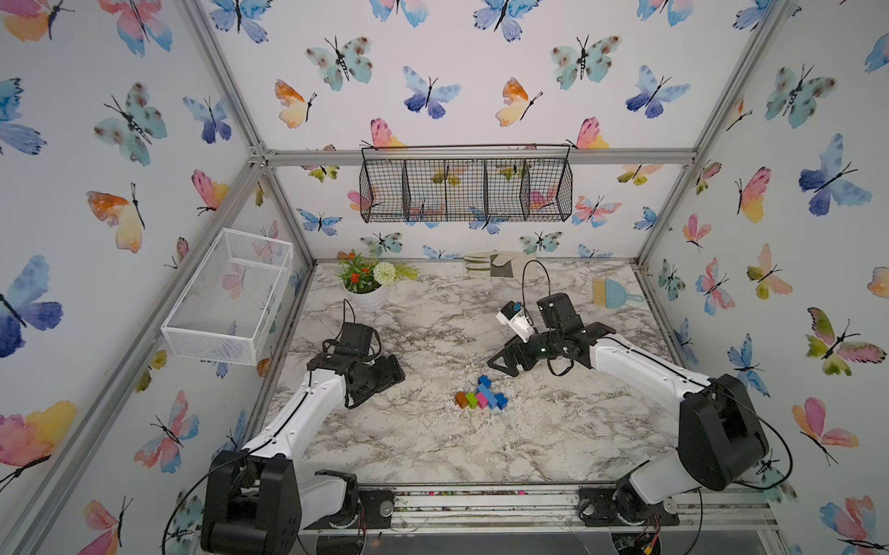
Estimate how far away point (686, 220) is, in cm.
103.2
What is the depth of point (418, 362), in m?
0.983
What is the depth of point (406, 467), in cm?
81.5
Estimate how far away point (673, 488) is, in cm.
55.8
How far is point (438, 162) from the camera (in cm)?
94.7
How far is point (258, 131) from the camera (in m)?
0.916
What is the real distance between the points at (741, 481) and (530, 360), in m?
0.607
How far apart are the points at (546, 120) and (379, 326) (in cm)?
74.1
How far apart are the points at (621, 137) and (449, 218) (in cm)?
51.1
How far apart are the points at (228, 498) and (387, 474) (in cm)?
45.0
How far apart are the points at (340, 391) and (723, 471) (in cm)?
54.9
